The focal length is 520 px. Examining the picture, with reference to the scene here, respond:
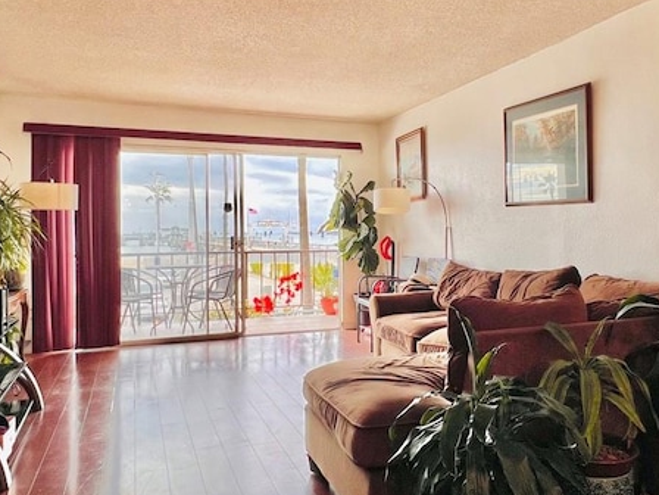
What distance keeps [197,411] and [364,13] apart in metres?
2.60

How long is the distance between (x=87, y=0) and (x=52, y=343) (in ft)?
11.2

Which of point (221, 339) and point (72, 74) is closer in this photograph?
point (72, 74)

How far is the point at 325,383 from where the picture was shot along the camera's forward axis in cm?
229

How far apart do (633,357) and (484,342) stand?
2.40 feet

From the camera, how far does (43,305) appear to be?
16.6 ft

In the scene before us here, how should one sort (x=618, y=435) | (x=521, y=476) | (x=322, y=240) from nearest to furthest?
(x=521, y=476) < (x=618, y=435) < (x=322, y=240)

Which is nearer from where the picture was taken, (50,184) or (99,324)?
(50,184)

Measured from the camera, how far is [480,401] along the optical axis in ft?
5.45

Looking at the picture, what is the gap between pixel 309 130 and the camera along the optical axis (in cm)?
591

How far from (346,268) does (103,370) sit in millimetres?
2825

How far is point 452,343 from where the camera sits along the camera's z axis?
6.43 feet

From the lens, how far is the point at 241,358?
474 centimetres

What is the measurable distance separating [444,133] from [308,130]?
5.62ft

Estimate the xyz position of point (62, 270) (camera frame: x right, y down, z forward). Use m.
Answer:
(-2.51, 0.21, 5.10)

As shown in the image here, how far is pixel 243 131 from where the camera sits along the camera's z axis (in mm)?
5630

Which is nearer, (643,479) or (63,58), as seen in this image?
(643,479)

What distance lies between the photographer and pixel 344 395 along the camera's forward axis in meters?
2.09

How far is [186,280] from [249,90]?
7.16 ft

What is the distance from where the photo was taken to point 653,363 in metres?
2.16

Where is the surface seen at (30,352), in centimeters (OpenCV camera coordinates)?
(-277, 97, 506)

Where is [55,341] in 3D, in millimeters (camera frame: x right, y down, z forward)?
(-2565, 871, 5104)

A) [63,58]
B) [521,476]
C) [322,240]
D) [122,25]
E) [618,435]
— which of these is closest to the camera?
[521,476]
